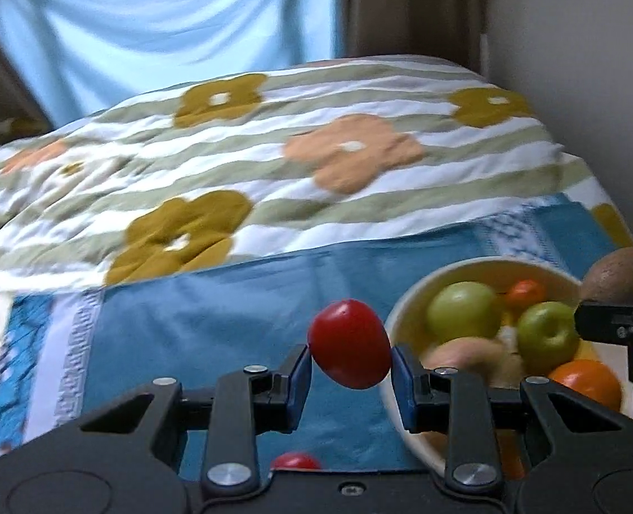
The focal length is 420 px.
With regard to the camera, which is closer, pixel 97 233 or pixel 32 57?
pixel 97 233

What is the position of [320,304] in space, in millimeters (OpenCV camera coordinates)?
(3, 41, 360)

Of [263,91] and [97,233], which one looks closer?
[97,233]

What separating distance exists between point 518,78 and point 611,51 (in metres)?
0.444

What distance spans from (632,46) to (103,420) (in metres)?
1.065

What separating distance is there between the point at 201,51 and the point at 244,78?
1.294 feet

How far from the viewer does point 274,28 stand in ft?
4.548

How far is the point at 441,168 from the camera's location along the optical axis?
80.2cm

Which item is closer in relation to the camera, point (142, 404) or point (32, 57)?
point (142, 404)

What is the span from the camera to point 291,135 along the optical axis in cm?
92.7

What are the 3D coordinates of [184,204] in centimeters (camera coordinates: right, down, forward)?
(-26.2, -10.3, 79.0)

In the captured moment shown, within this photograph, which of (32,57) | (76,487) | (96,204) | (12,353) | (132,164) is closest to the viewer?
(76,487)

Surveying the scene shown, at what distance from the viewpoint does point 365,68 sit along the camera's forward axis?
3.657 feet

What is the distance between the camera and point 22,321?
1.218ft

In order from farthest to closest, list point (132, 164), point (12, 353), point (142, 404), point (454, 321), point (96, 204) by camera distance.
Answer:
point (132, 164) → point (96, 204) → point (12, 353) → point (454, 321) → point (142, 404)

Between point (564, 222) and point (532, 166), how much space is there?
16.30 inches

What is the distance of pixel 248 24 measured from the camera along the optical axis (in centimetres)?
135.2

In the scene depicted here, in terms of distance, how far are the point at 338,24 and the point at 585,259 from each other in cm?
132.5

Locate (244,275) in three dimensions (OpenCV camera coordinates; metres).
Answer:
(-0.068, 0.017, 0.392)

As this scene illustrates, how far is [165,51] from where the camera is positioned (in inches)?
53.19

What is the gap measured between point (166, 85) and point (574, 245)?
1510 millimetres

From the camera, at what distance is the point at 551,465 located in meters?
0.057

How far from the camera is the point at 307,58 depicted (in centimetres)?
149.6
